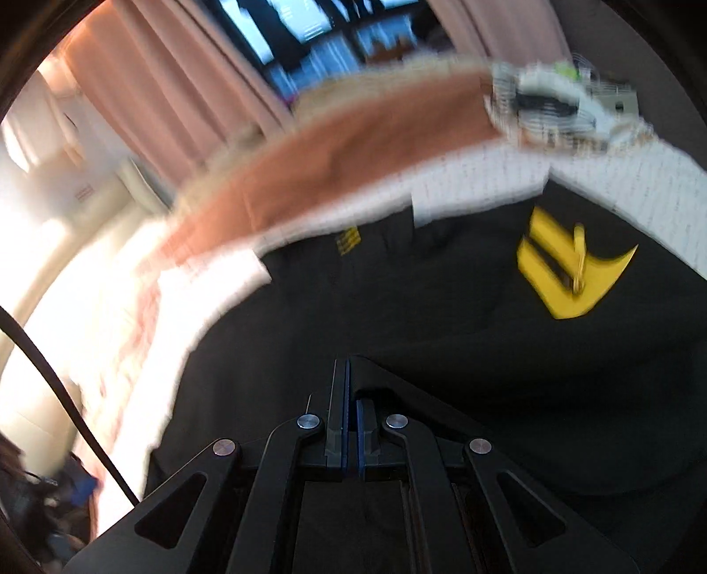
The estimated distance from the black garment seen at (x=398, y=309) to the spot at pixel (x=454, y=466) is 20.0 centimetres.
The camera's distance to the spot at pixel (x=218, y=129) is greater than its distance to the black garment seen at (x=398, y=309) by 84.7 centimetres.
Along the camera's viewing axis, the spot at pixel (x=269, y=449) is 6.5 centimetres out.
